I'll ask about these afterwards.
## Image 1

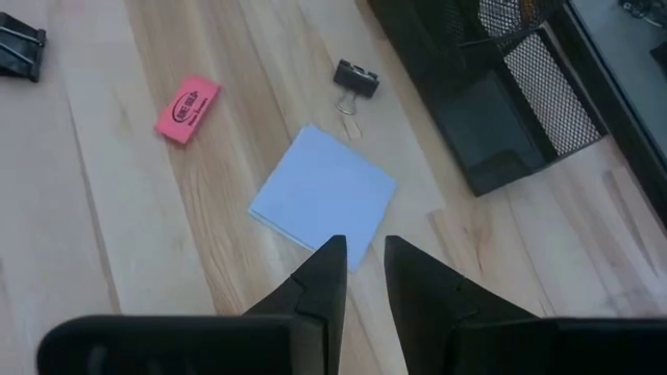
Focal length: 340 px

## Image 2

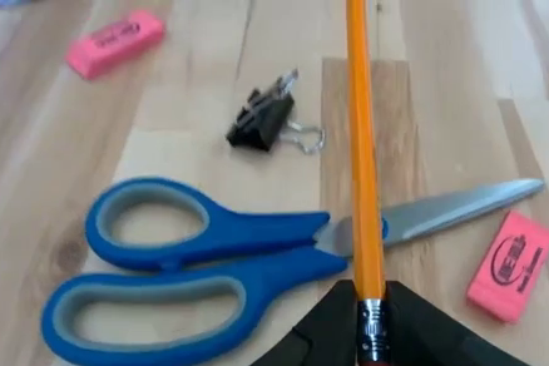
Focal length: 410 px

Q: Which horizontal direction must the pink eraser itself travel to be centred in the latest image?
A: left
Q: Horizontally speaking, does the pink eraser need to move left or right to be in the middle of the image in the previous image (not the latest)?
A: right
